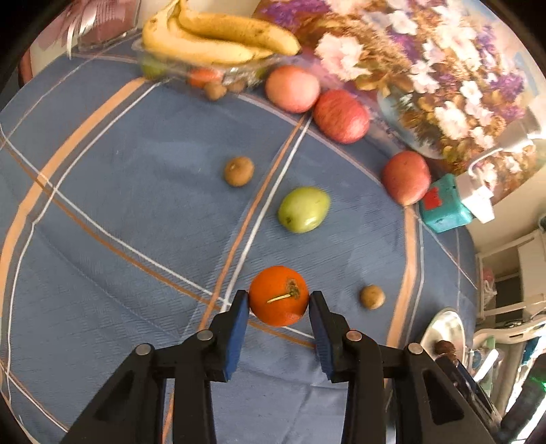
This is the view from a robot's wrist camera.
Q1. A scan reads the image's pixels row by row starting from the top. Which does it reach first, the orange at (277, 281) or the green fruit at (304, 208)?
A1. The green fruit

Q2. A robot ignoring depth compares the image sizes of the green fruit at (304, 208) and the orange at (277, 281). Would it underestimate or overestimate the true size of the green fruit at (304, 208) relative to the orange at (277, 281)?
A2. Underestimate

